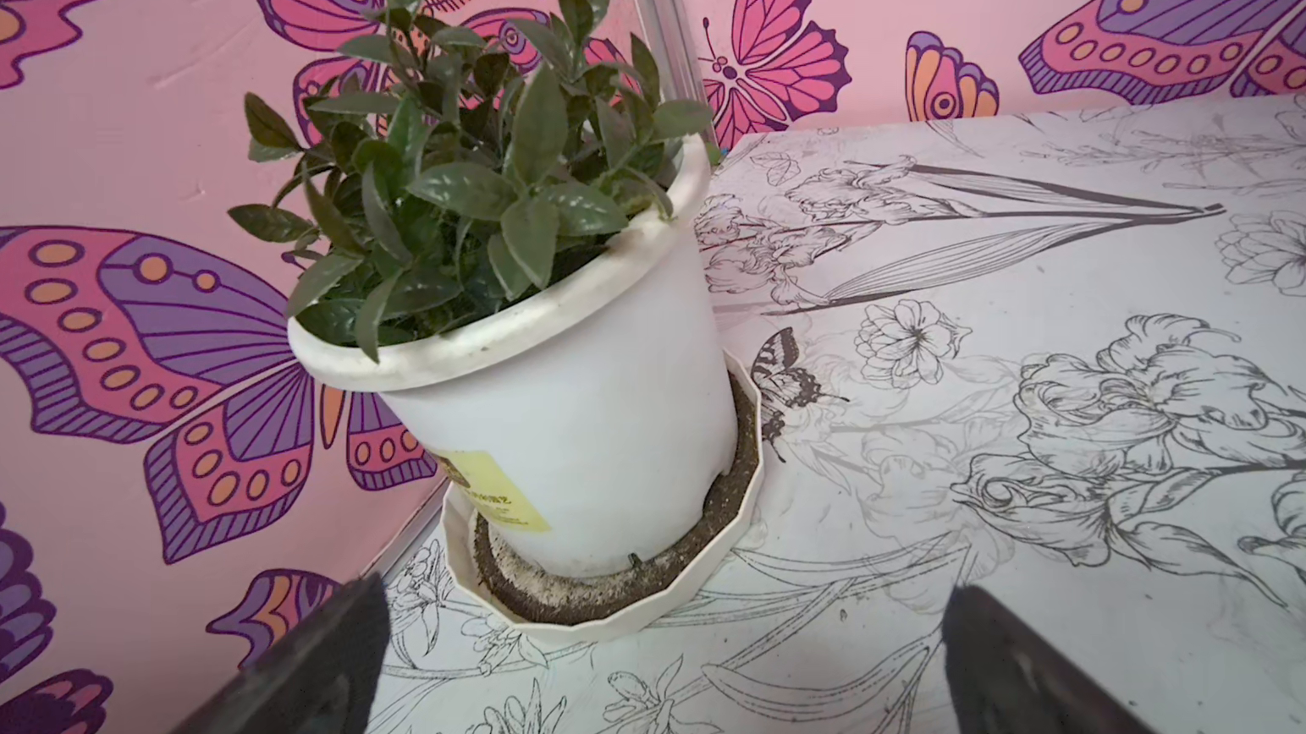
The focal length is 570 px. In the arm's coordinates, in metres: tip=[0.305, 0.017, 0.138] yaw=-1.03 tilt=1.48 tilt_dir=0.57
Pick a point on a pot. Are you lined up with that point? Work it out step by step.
Pot: at (581, 412)
Where the gripper would land if it went straight down: below the picture
Error right in the picture ≈ -0.038 m
Error up in the picture ≈ 0.087 m
Picture right, in the arm's axes = (cos(yaw), sin(yaw)) = (cos(-1.03), sin(-1.03)) = (0.515, -0.857)
Picture up, in the arm's axes = (-sin(yaw), cos(yaw)) = (0.857, 0.515)
Move = error right × picture right + error up × picture up = -0.038 × (0.515, -0.857) + 0.087 × (0.857, 0.515) = (0.055, 0.077) m
Target = tip + move = (0.305, 0.017) + (0.055, 0.077) = (0.360, 0.094) m
Distance to move = √(0.055² + 0.077²) = 0.095 m
Lined up (within 0.02 m)? 0.095 ≥ 0.02, so no
